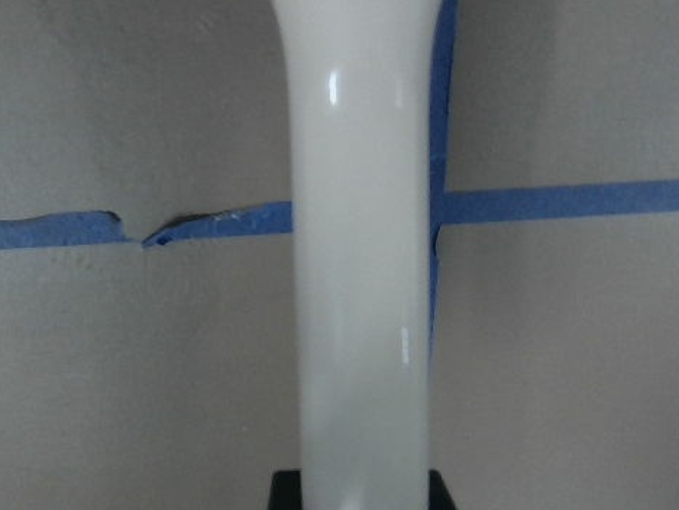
What's the distance from my viewpoint to the spot at column 129, row 278?
Answer: 19.0 centimetres
What's the z-distance of the spot at column 479, row 2 from the camera?
Answer: 16.4 centimetres
Which is nearest the camera out of the spot at column 501, row 25 and the spot at column 394, row 44?
Answer: The spot at column 394, row 44
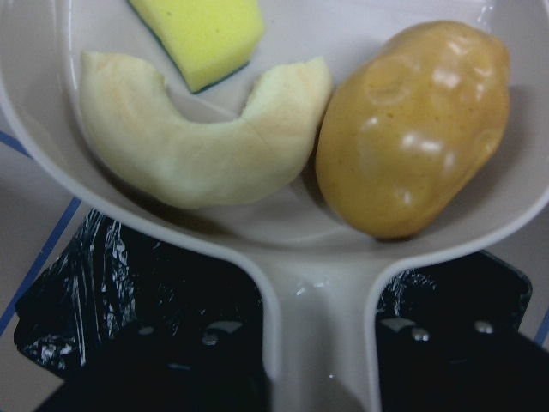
What's the distance from my viewpoint to the spot at column 330, row 31?
Answer: 19.6 centimetres
What's the z-distance of the spot at column 94, row 113 from the camera?
Answer: 14.4 centimetres
Which is nearest the camera out of the spot at column 173, row 32 and the spot at column 461, row 106?
Answer: The spot at column 461, row 106
